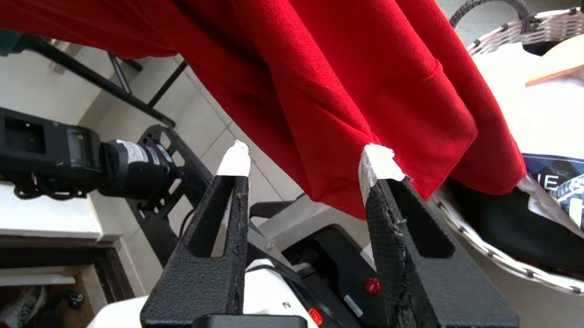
Input: Find how much deeper the point at 207,115 is than the point at 463,221 in this image. Answer in centimetres.
Output: approximately 73.0 cm
Input: Find how much deeper the point at 514,67 is than the point at 560,277 in this image. Answer in centimetres.
Output: approximately 6.6 cm
Input: Find how much deeper the point at 5,302 is than the point at 453,197 in this image. Answer in centimetres.
Output: approximately 64.3 cm
Input: For the log: distance between the point at 514,67 and the point at 197,191? Answer in centimetres.
Output: approximately 49.1 cm
Input: Depth of the point at 197,191 from the viewer? Answer in centimetres.
Output: approximately 50.6 cm
Input: Next, the distance between the point at 207,115 and the point at 5,302. Answer in centimetres.
Output: approximately 99.2 cm
Input: Length of the straight line joining the point at 560,277 and the point at 453,197? Answer in centimetres.
Output: approximately 15.7 cm
